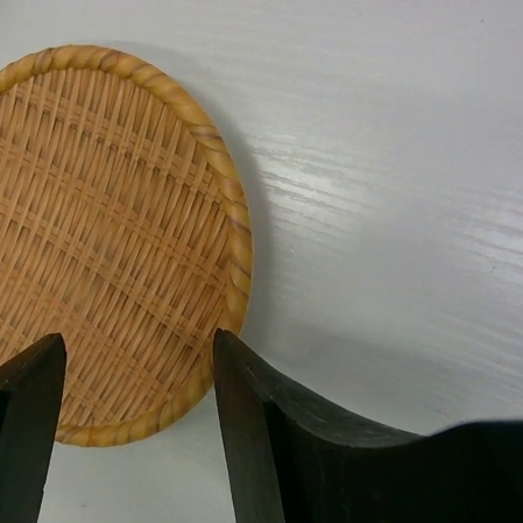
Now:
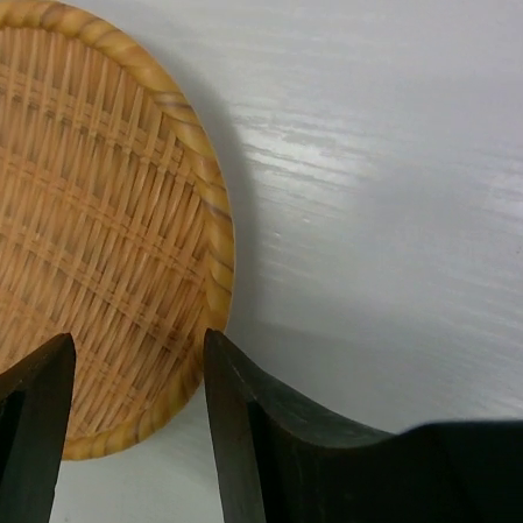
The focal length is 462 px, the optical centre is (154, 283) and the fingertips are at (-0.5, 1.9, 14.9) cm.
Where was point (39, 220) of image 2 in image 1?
[82, 230]
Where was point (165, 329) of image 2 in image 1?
[188, 329]
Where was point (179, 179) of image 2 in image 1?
[208, 198]
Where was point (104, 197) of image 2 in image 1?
[141, 212]
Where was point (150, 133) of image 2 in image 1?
[185, 158]
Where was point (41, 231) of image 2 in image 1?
[84, 240]
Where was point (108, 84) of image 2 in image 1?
[152, 117]
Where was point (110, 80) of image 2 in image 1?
[153, 114]
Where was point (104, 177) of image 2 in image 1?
[143, 195]
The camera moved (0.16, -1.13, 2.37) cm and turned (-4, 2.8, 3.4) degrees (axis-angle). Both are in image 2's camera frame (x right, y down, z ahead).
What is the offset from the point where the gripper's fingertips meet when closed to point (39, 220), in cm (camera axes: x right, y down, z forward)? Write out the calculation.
In image 1: (82, 230)
Lens distortion: small
Without the rotation = (82, 230) rotated by (4, -2.8, -3.4) degrees = (54, 202)
Parallax in y = 202 - 220 = -18 px
Pixels from centre = 202 - 283 = -81 px
Depth = (focal length * move down - pixels from centre * move ahead) / parallax = (462 * (-1.13) - (-81) * 2.37) / (-18) = (-522.06 - (-191.97)) / (-18) = -330.09 / (-18) = 18.3 cm
Right of the camera = (x - centre x) * depth / focal length = (39 - 154) * 18.3 / 462 = -4.6 cm
Down from the camera = (y - centre y) * depth / focal length = (220 - 283) * 18.3 / 462 = -2.5 cm
From the fingertips = (right, down, depth) - fingertips = (-4.6, -2.5, 18.3) - (-0.5, 1.9, 14.9) = (-4.1, -4.4, 3.4) cm
Between the fingers? no
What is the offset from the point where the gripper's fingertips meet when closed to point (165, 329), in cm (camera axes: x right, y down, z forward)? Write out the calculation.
In image 1: (188, 329)
Lens distortion: small
Without the rotation = (188, 329) rotated by (4, -2.8, -3.4) degrees = (167, 295)
Parallax in y = 295 - 329 = -34 px
Pixels from centre = 295 - 283 = 12 px
Depth = (focal length * move down - pixels from centre * move ahead) / parallax = (462 * (-1.13) - 12 * 2.37) / (-34) = (-522.06 - 28.44) / (-34) = -550.5 / (-34) = 16.2 cm
Right of the camera = (x - centre x) * depth / focal length = (165 - 154) * 16.2 / 462 = 0.4 cm
Down from the camera = (y - centre y) * depth / focal length = (329 - 283) * 16.2 / 462 = 1.6 cm
From the fingertips = (right, down, depth) - fingertips = (0.4, 1.6, 16.2) - (-0.5, 1.9, 14.9) = (0.9, -0.3, 1.3) cm
Between the fingers? maybe
